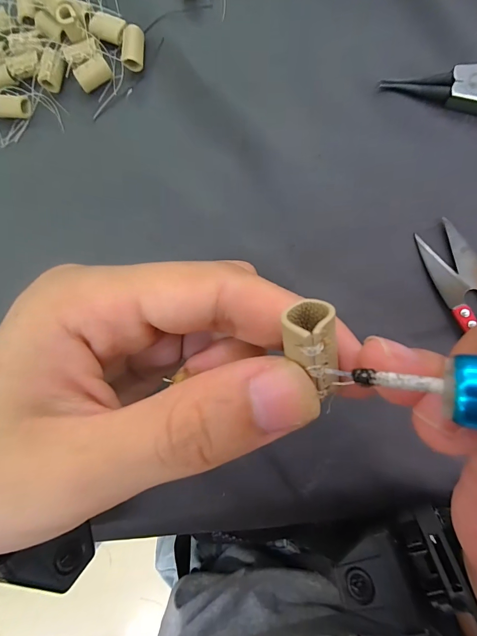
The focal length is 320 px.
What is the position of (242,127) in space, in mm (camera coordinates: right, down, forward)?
(3, -108, 179)

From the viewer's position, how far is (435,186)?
0.167 meters

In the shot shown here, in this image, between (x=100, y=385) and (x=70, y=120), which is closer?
(x=100, y=385)

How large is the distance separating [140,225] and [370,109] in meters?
0.145

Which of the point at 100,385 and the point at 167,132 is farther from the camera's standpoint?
the point at 167,132

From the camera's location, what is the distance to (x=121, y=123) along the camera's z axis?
191mm

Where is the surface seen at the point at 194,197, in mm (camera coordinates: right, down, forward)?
(-25, -68, 180)

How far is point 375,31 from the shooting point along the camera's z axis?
0.179 metres

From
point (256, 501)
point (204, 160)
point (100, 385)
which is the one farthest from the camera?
point (204, 160)

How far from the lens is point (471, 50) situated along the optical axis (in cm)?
16.7

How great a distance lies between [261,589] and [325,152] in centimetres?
32.3

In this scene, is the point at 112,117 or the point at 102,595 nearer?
the point at 112,117

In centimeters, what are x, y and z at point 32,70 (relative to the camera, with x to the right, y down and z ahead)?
(-12.6, -15.1, 19.6)

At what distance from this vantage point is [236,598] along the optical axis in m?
0.255

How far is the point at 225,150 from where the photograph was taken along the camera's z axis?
0.180 m

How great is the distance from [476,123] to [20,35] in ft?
0.879

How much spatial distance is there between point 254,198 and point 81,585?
136.2 centimetres

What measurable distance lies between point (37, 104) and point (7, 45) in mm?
36

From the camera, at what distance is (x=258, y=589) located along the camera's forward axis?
258 millimetres

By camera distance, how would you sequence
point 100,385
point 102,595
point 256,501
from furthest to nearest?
point 102,595 > point 256,501 > point 100,385

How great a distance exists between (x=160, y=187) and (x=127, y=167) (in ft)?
0.079

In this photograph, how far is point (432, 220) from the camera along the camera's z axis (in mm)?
164

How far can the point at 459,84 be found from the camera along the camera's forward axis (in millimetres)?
163
